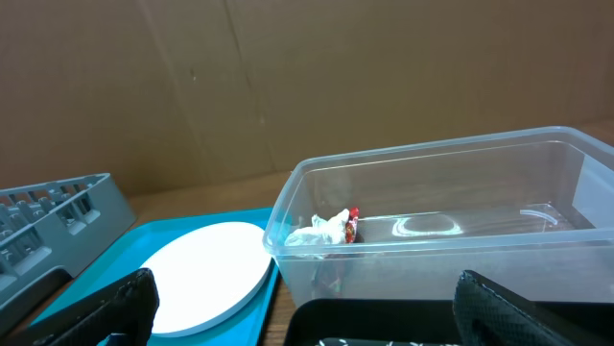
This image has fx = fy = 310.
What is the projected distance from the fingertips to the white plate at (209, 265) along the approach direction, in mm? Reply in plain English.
Counting only the direction the gripper points, the white plate at (209, 265) is ahead of the jaw tips by 253 mm.
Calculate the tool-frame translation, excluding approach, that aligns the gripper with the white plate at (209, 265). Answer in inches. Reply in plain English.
In the end effector's frame, pointing the fingers straight at the white plate at (209, 265) calls for a shift of 5.0 in to the left and 8.5 in down.
